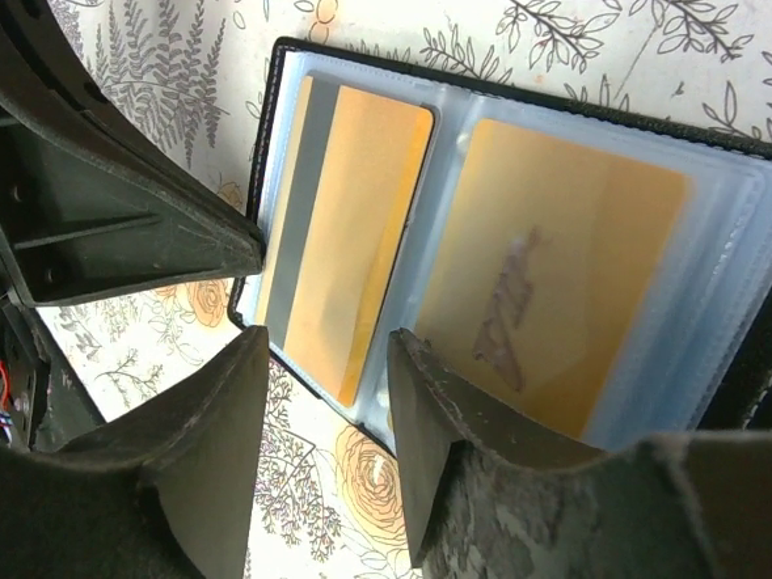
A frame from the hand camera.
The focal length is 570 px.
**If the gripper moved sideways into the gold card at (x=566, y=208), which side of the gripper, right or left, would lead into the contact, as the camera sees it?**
Right

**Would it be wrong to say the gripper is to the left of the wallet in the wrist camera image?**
No

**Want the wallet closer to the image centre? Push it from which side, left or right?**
Right

